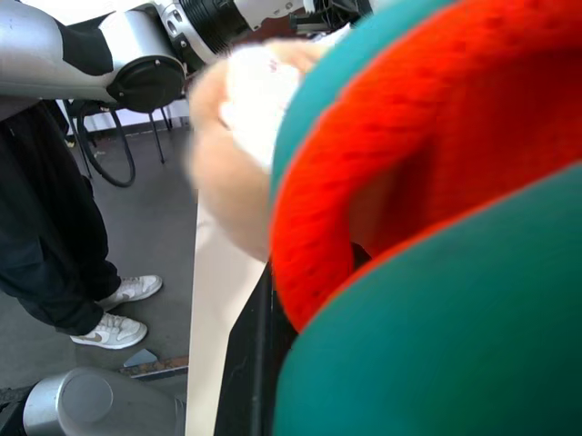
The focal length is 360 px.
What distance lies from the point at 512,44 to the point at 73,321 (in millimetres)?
1092

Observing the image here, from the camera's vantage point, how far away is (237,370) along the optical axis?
2.47 inches

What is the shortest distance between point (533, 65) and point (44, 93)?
0.30 m

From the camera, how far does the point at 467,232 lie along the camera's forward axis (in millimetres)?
54

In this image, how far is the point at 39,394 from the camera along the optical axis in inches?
12.57

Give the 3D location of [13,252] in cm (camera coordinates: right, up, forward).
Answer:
(-60.3, -7.8, 78.4)

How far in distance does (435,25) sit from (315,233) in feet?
0.14

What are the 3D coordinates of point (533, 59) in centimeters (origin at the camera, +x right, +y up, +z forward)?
(4.6, 3.0, 6.6)

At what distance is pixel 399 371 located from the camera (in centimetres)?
5.3

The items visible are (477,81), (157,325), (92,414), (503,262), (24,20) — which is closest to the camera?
(503,262)

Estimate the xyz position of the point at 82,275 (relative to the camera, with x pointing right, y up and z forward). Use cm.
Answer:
(-53.7, -15.3, 93.8)

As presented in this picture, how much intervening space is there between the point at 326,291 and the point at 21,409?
0.38 metres

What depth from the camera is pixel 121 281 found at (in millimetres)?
1040

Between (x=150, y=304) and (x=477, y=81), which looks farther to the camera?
(x=150, y=304)

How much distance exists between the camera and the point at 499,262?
2.03 inches

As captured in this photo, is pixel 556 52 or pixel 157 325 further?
pixel 157 325

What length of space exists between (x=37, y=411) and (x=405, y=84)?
396mm

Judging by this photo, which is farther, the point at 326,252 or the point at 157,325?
the point at 157,325

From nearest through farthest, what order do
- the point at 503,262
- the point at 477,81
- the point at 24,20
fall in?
the point at 503,262, the point at 477,81, the point at 24,20

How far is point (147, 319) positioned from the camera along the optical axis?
101.7cm

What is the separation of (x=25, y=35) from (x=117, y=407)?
34.1 cm

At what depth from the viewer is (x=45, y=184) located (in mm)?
829

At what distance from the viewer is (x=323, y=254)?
6.3 centimetres
